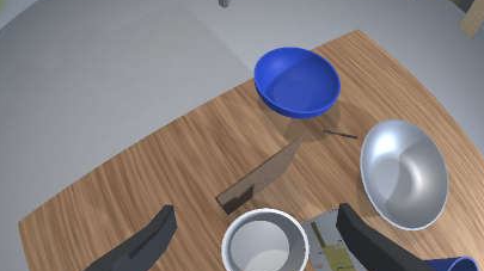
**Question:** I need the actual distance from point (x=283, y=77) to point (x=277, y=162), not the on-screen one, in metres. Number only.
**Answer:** 0.199

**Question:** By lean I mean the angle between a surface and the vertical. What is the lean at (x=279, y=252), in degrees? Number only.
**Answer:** 90

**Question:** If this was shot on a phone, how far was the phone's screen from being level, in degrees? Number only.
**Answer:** 27

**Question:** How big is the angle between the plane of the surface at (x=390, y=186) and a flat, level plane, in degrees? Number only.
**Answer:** 0

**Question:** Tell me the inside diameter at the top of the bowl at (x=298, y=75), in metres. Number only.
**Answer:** 0.126

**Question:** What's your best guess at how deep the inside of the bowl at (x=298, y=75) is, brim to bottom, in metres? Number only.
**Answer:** 0.045

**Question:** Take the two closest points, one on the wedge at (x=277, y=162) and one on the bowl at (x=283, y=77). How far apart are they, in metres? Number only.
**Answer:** 0.052

